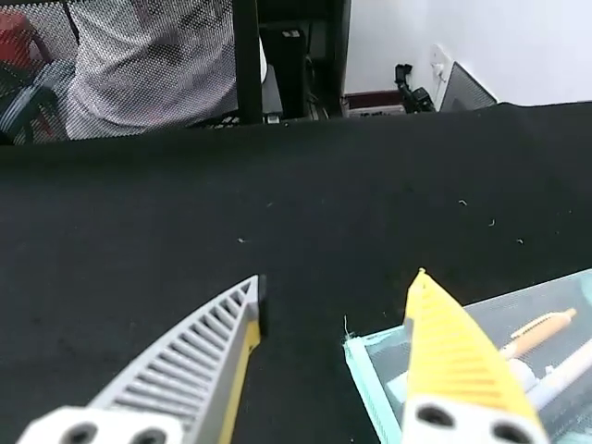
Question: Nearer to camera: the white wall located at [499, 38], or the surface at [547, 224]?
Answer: The surface at [547, 224].

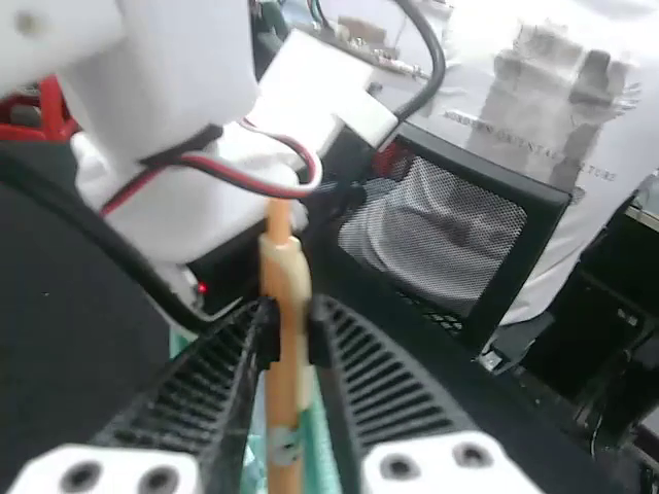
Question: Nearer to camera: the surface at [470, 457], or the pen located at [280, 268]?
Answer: The surface at [470, 457].

